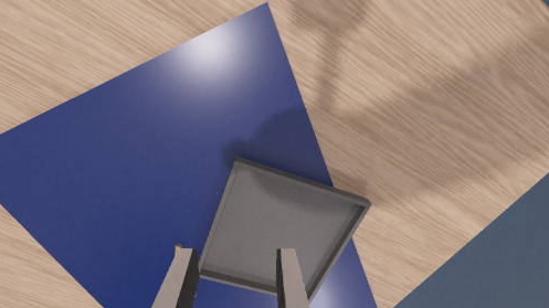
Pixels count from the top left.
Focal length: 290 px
Estimate the distance from the camera to the tray at (x=273, y=222).
Answer: ~32.5 cm
Left of the end effector or right of it, where's the tray at (x=273, y=222)?
Answer: Right
How far apart sideways are the gripper tips and the surface at (x=69, y=194), and in what direction?
Answer: 19.1 cm to the left
what's the forward distance to the surface at (x=69, y=194) from the fingertips along the gripper's pointing direction
Answer: ~16.6 cm
